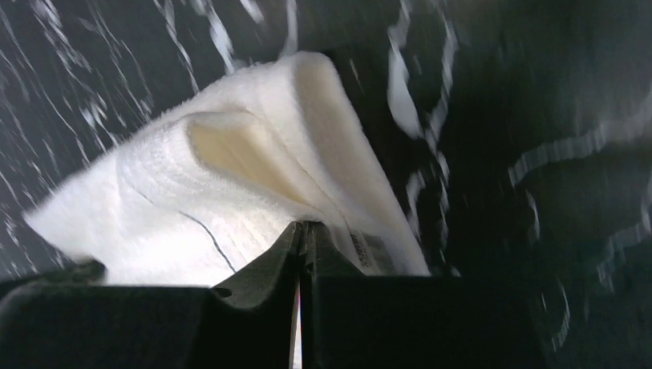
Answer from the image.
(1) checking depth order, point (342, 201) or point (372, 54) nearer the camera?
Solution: point (372, 54)
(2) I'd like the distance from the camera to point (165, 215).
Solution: around 19.8 centimeters
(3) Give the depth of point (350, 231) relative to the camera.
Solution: around 13.6 centimeters
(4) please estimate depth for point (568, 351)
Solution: around 12.5 centimeters
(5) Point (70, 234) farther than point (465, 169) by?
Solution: around 16.1 centimeters
